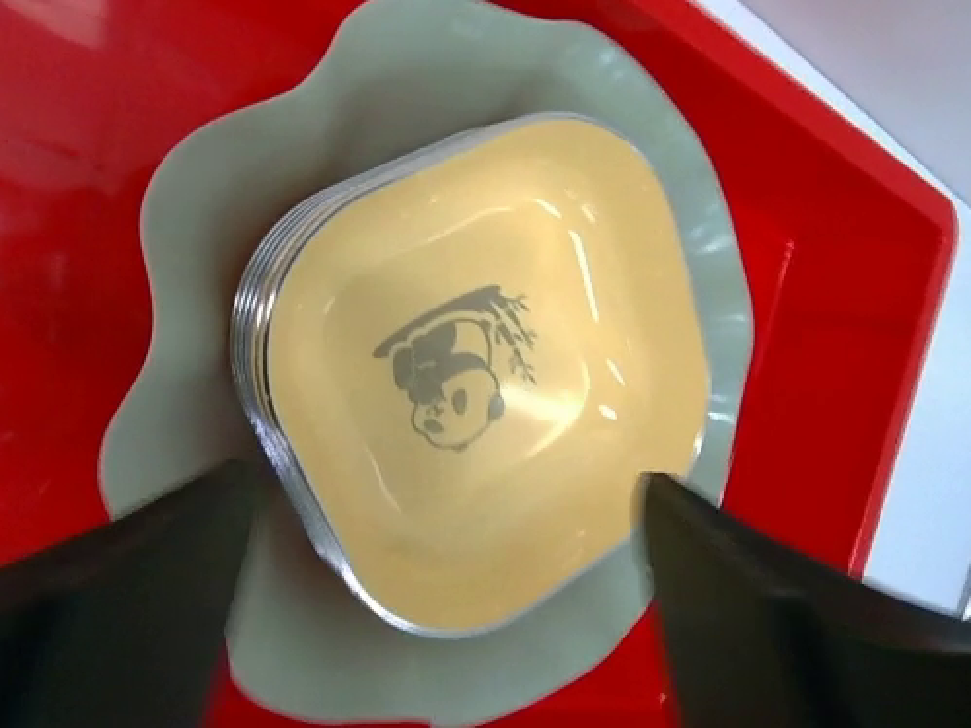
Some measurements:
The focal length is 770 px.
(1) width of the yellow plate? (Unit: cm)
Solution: Looks like 14.1 cm.
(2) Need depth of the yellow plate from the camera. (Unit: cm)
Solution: About 26.5 cm.
